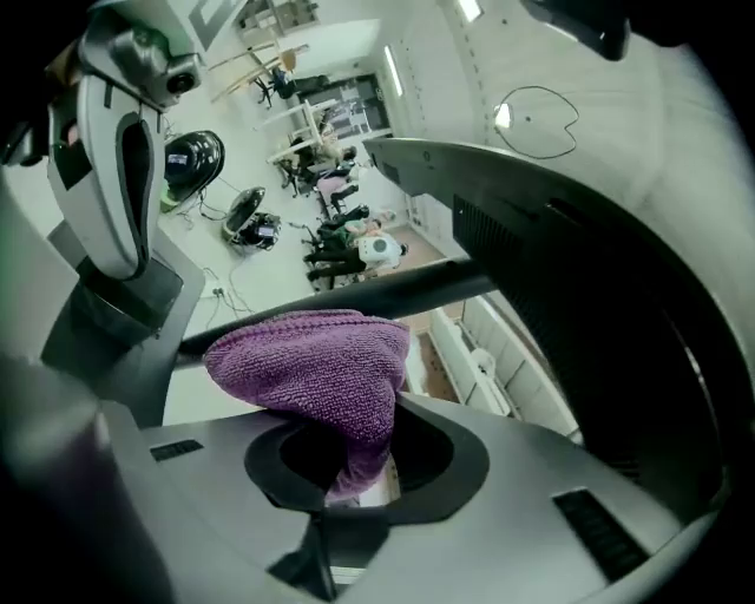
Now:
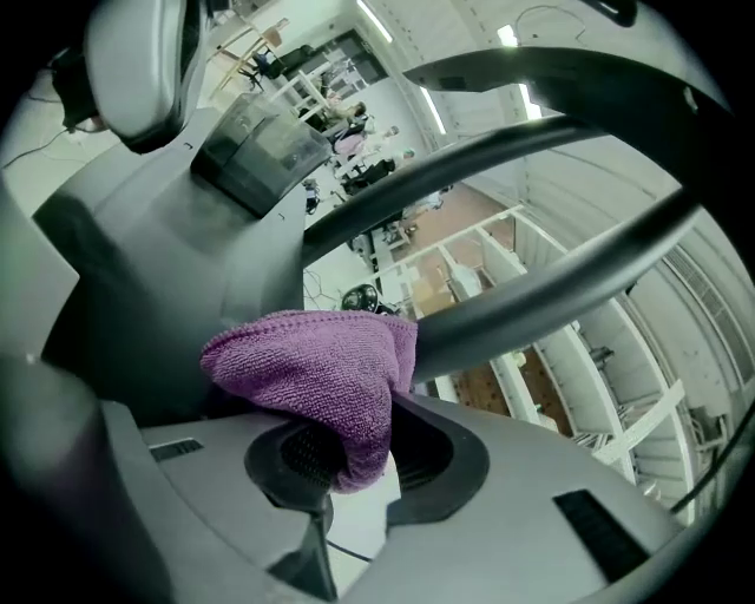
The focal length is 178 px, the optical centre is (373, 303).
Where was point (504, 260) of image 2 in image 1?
[448, 333]
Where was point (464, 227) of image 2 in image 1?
hidden
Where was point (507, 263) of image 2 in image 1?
[450, 337]
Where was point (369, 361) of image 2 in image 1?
moved
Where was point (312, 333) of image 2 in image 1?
moved
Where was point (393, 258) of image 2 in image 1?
hidden
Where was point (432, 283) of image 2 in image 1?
hidden
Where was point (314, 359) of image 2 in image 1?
moved
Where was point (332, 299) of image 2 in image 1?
hidden
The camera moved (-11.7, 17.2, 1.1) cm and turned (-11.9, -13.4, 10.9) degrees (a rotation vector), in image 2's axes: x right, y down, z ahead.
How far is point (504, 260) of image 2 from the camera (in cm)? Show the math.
In image 1: (448, 333)
Lens distortion: too large to triangulate
Estimated depth ≈ 127.7 cm
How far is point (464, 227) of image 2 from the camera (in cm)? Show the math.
In image 1: hidden, so can't triangulate
Estimated depth ≈ 262.8 cm
